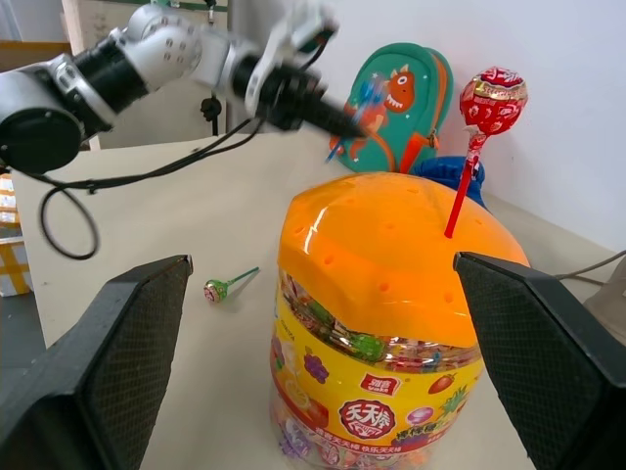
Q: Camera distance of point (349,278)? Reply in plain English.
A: It's about 0.176m away.
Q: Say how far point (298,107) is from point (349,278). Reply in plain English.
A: Close to 0.210m.
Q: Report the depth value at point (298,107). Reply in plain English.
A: About 0.337m from the camera.
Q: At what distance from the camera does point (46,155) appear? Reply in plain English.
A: It's roughly 0.296m from the lens.
